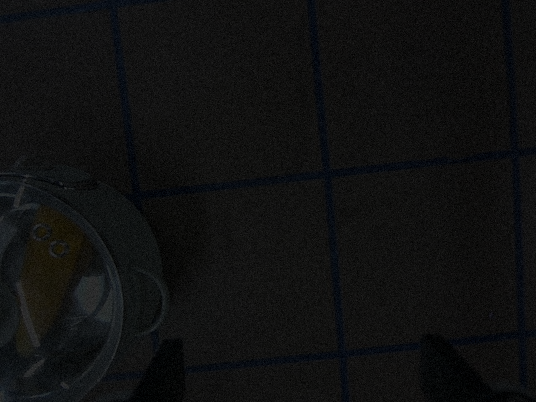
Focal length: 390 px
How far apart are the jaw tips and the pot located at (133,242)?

about 11.7 inches

